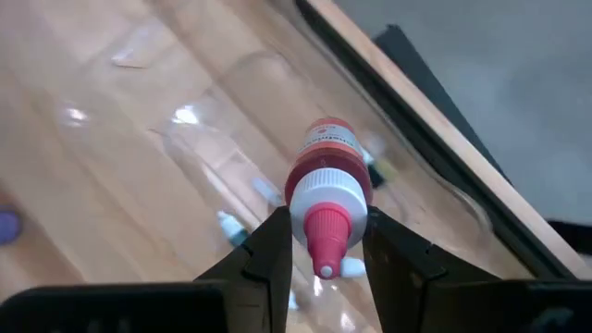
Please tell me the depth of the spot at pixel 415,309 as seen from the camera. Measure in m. 0.064 meters
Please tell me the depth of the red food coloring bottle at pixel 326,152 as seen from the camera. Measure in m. 0.120 meters
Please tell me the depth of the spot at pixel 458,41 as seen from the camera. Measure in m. 1.120 meters
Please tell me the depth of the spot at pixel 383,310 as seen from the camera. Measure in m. 0.082 meters
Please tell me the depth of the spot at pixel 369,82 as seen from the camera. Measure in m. 0.281 meters
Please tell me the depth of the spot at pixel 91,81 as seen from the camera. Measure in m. 0.302 meters
